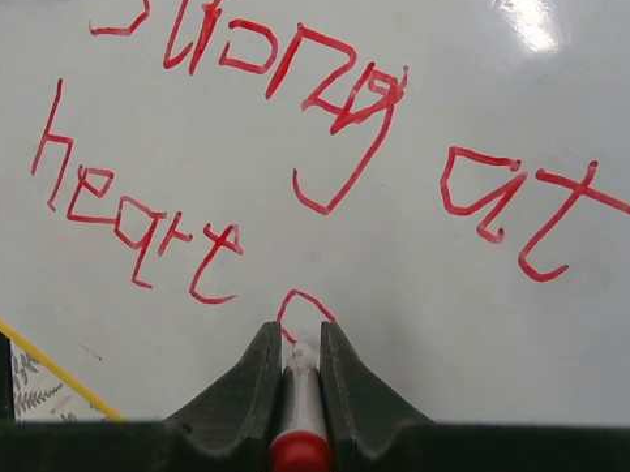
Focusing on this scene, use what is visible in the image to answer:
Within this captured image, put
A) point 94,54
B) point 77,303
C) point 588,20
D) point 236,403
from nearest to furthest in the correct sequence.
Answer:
1. point 236,403
2. point 588,20
3. point 94,54
4. point 77,303

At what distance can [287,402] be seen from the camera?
0.096 meters

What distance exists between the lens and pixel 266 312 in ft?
0.667

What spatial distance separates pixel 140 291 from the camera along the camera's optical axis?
0.226 metres

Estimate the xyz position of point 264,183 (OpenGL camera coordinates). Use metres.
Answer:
(-0.019, 0.019, -0.192)

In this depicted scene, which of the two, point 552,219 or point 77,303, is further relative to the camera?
point 77,303

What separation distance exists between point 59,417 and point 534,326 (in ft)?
0.970

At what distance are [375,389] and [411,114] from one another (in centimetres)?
9.9

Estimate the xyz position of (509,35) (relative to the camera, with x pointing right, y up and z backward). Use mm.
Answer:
(56, 58, -151)

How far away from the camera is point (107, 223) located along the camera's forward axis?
0.224 metres

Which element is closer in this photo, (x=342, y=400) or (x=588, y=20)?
(x=342, y=400)

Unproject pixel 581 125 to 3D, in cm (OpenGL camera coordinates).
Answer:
(7.6, 3.1, -14.9)

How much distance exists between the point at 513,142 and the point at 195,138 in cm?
11.4

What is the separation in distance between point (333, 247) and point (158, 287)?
0.277ft

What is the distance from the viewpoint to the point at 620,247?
15.1 centimetres

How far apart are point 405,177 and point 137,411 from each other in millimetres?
170

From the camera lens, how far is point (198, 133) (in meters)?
0.197

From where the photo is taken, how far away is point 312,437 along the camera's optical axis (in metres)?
0.078

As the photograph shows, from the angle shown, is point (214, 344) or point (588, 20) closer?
point (588, 20)

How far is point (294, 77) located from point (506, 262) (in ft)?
0.307

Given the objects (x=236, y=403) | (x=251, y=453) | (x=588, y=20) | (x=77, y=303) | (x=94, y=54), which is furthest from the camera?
(x=77, y=303)

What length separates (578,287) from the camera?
0.517ft

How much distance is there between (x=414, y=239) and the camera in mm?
175
